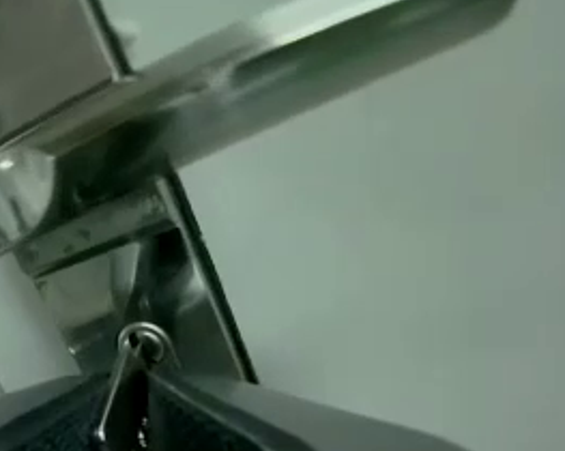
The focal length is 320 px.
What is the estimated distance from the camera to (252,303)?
0.14m

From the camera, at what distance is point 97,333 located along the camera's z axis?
11.5cm

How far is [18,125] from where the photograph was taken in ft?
0.29

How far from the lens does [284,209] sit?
5.16 inches

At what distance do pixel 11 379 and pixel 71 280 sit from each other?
3.42 inches

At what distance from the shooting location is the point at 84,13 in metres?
0.09

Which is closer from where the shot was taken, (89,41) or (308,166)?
(89,41)

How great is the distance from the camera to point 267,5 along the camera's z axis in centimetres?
11.3

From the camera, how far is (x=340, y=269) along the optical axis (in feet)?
0.47

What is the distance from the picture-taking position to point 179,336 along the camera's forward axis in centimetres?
12.4

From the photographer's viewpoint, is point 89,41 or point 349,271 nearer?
point 89,41

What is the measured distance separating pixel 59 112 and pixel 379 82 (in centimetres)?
12.1

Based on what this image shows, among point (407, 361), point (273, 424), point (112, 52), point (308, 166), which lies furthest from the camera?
point (407, 361)

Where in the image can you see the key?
(127, 419)

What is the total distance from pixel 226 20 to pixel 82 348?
0.15 m

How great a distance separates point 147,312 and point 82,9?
4.76 inches

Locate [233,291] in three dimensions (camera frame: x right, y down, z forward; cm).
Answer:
(-1.9, 2.7, 13.4)

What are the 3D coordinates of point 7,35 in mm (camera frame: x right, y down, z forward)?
(-96, -76, 81)

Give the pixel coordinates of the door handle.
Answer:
(297, 61)
